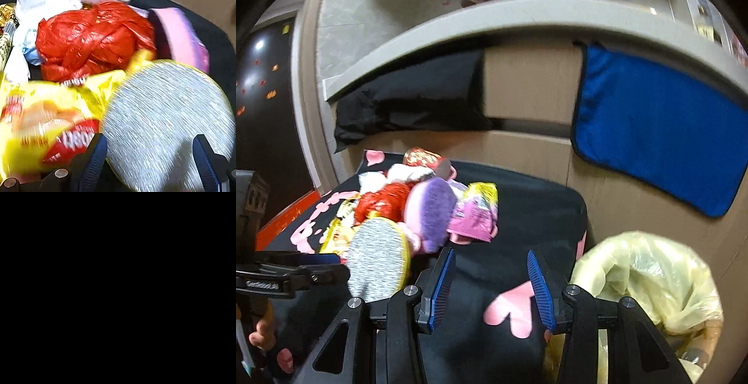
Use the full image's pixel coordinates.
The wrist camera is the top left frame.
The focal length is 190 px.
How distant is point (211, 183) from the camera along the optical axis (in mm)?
73

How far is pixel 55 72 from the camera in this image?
0.143 metres

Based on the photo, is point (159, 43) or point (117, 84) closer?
point (117, 84)

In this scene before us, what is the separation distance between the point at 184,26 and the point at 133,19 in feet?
0.179

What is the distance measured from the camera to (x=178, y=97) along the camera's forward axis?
134mm

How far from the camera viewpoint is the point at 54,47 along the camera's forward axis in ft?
0.465

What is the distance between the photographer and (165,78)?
132mm

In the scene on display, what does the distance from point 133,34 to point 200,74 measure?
6.8 centimetres

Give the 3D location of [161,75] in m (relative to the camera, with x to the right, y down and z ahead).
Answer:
(0.032, -0.015, 0.132)

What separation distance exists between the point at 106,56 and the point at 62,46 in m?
0.037

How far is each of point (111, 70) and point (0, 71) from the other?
0.103 meters

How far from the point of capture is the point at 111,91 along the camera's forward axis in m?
0.138

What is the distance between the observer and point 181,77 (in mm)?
135

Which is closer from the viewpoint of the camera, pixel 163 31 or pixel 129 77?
pixel 129 77

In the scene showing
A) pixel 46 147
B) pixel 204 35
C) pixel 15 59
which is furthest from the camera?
pixel 204 35

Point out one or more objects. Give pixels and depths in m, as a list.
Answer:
- red plastic bag (94,41): 0.142 m
- yellow chip bag (37,119): 0.131 m

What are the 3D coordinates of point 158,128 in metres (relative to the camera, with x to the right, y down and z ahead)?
(0.029, 0.024, 0.132)

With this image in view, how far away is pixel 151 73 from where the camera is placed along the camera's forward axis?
5.12 inches
